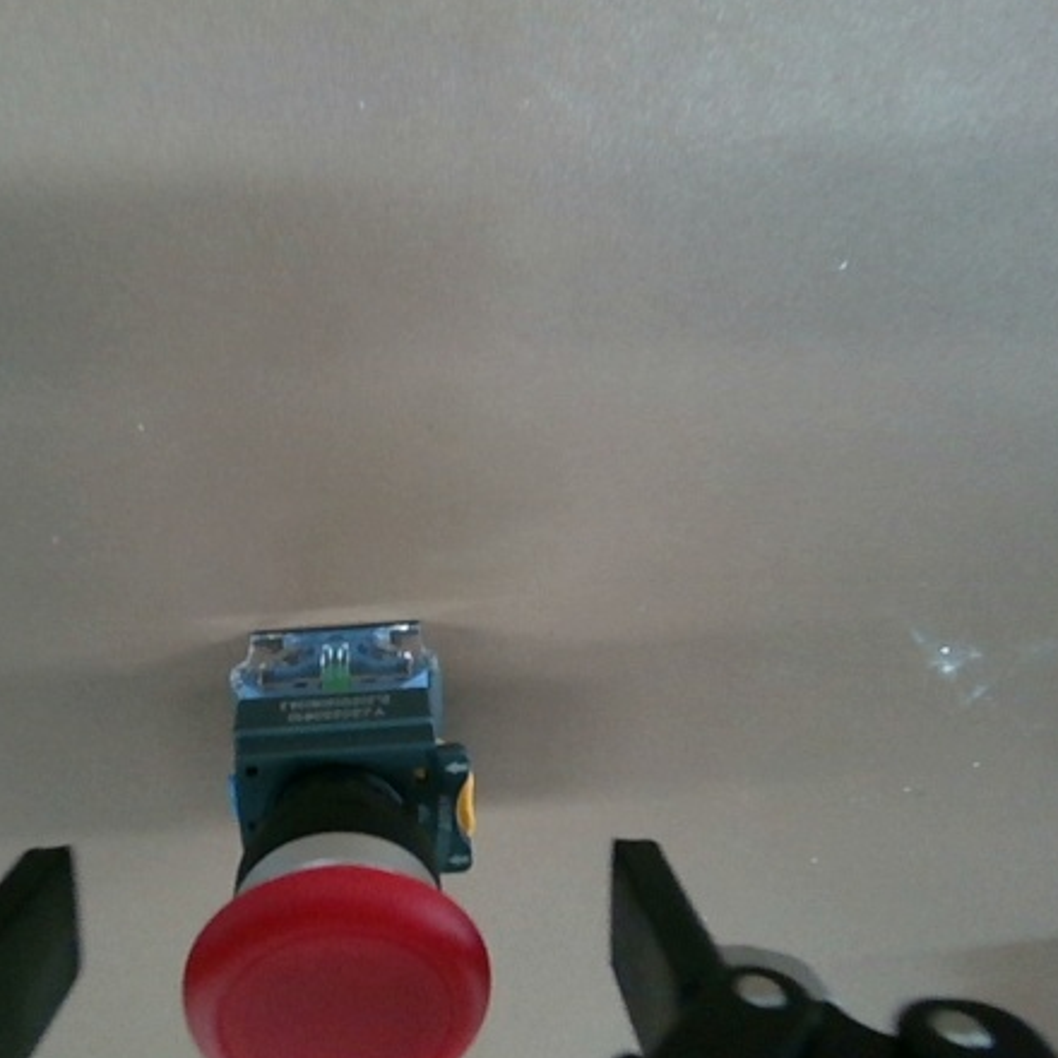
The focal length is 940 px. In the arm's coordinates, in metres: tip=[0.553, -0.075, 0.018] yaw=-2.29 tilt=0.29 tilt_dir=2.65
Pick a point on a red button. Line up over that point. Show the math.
Red button: pixel (337, 979)
Where the gripper would land: (346, 769)
Gap right in the picture: about -0.001 m
Gap up in the picture: about 0.023 m (measured in the arm's xy plane; from this camera angle, the point appears below the landing spot)
Picture right, in the arm's axes = (cos(yaw), sin(yaw)) = (cos(-2.29), sin(-2.29)) = (-0.659, -0.752)
Picture up, in the arm's axes = (-sin(yaw), cos(yaw)) = (0.752, -0.659)
Move = gap right * picture right + gap up * picture up = -0.001 * (-0.659, -0.752) + 0.023 * (0.752, -0.659) = (0.018, -0.014) m
New position = tip + move = (0.553, -0.075) + (0.018, -0.014) = (0.571, -0.089) m
Distance to move = sqrt(0.018^2 + (-0.014)^2) = 0.023 m
Lined up before the move (within 0.02 m)? 0.023 >= 0.02, so no
